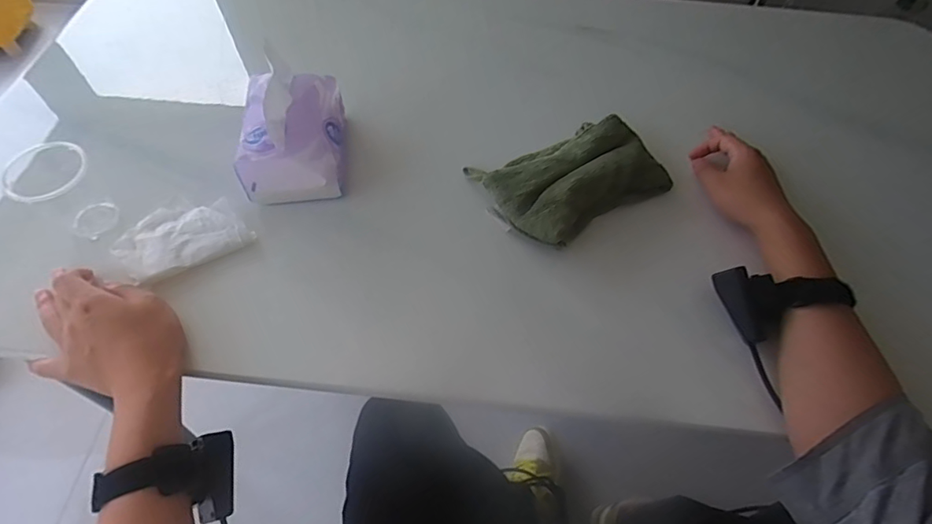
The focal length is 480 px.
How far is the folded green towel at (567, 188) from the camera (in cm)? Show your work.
Edge pixels: (491, 213), (651, 154)
Real size ≈ 18.9 cm
Apparent size = √((651 − 491)² + (213 − 154)²) = 171 px
Depth = focal length × real size / apparent size = 480 × 18.9 / 171 = 53.1 cm
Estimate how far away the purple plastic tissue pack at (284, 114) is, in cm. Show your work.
Edge pixels: (267, 43), (267, 204)
Real size ≈ 17.4 cm
Apparent size = 204 − 43 = 161 px
Depth = focal length × real size / apparent size = 480 × 17.4 / 161 = 51.9 cm
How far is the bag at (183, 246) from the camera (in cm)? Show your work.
Edge pixels: (113, 261), (237, 215)
Real size ≈ 13.5 cm
Apparent size = √((237 − 113)² + (261 − 215)²) = 132 px
Depth = focal length × real size / apparent size = 480 × 13.5 / 132 = 49.1 cm
